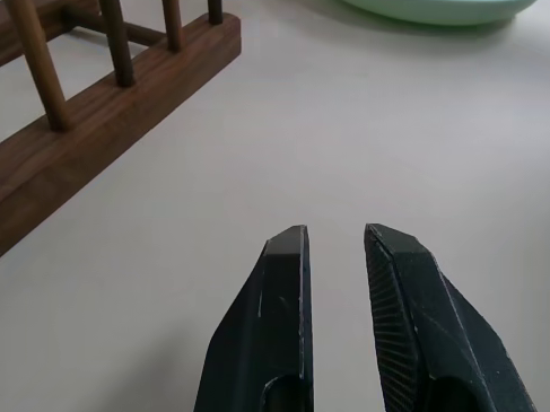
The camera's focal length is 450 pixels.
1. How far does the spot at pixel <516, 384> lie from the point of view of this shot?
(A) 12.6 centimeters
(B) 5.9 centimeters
B
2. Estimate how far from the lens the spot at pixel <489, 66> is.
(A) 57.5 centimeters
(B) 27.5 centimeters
B
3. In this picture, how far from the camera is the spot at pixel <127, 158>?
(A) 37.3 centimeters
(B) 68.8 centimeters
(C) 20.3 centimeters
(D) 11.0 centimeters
C
